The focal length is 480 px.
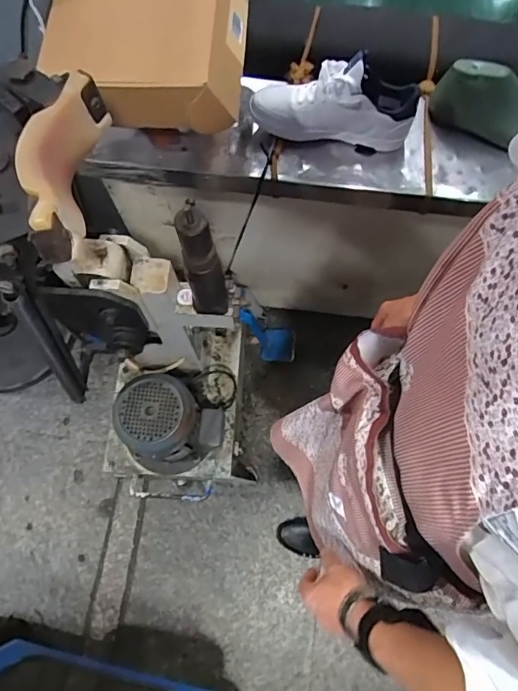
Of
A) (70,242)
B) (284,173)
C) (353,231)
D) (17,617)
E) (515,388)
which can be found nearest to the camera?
(515,388)

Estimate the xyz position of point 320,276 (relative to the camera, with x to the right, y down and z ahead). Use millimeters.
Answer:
(165, -185, 1278)

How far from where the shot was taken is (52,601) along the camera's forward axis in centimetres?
125.0

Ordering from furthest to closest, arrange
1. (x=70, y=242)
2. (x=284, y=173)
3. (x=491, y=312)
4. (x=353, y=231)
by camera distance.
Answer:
(x=353, y=231) > (x=284, y=173) > (x=70, y=242) > (x=491, y=312)

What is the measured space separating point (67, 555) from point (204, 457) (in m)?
0.518

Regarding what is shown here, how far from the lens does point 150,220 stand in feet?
3.725

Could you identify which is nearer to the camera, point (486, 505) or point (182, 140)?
point (486, 505)

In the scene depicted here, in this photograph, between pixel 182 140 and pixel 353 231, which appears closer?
pixel 182 140

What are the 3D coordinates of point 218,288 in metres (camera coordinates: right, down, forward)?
(-0.064, -0.088, 0.745)

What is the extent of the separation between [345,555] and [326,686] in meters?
0.724

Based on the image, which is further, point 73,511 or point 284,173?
point 73,511

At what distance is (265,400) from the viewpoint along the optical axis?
141.5cm

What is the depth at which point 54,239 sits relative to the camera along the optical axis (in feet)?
1.499

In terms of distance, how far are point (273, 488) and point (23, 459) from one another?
719 mm

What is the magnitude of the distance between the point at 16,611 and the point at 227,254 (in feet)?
3.515

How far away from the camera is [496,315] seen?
277 millimetres

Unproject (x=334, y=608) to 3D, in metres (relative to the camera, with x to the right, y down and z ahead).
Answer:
(0.085, 0.297, 0.541)

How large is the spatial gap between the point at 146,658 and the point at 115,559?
0.248m

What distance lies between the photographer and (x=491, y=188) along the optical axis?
2.751 feet

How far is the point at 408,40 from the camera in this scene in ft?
3.463

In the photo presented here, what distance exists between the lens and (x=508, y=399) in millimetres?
252

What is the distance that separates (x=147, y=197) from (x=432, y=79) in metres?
0.618

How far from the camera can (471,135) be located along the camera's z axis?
0.873 m
